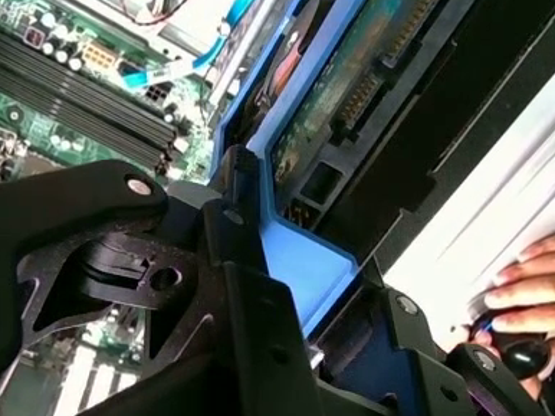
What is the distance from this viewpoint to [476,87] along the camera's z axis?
13.0cm

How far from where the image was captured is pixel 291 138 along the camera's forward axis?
0.16 meters

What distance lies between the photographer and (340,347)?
0.429 feet

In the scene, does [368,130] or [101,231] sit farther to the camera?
[368,130]

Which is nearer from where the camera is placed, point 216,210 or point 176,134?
point 216,210

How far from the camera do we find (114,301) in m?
0.11

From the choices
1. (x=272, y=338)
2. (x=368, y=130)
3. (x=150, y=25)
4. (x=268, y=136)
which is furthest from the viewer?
(x=150, y=25)

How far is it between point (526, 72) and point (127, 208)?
174 mm

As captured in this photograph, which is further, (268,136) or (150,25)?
(150,25)

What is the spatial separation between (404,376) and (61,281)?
6.5cm

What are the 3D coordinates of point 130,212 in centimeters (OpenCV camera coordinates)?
(-2.6, 0.1, 10.1)

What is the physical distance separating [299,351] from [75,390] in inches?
15.48

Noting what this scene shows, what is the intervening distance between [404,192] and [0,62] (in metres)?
0.31

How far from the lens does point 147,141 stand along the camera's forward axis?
0.38 metres

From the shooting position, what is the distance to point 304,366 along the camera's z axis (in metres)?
0.08

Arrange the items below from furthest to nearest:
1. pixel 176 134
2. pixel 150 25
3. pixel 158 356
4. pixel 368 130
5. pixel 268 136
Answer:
1. pixel 176 134
2. pixel 150 25
3. pixel 268 136
4. pixel 368 130
5. pixel 158 356

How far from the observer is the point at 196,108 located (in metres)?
0.38

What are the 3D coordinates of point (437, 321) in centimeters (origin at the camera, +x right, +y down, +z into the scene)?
(13.9, 9.9, 49.4)

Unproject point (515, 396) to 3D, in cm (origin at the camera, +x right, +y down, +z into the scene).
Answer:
(4.8, 3.8, 11.3)

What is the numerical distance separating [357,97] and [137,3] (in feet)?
0.86

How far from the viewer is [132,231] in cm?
10.5

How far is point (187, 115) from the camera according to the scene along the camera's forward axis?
0.38 m

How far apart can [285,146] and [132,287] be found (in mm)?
67
